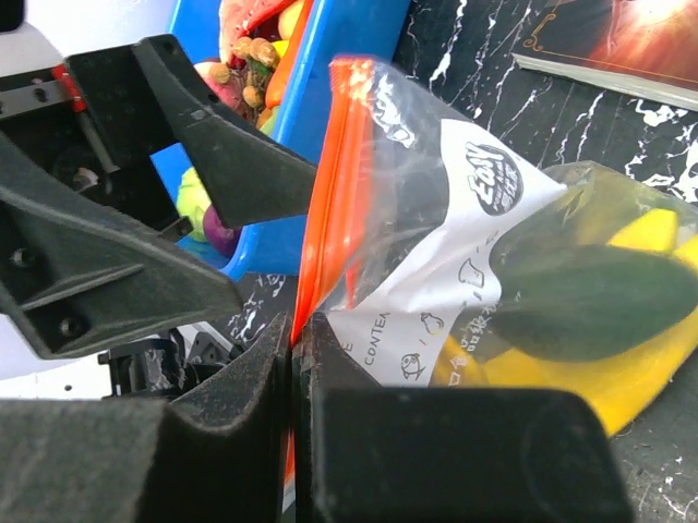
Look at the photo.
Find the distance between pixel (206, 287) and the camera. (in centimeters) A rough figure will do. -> 15
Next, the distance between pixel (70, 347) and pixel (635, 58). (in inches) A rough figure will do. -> 14
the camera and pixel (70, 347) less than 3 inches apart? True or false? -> False
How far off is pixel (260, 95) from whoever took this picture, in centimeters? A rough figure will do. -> 50
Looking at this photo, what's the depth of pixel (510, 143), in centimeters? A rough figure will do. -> 38
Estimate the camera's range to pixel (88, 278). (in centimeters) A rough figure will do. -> 16
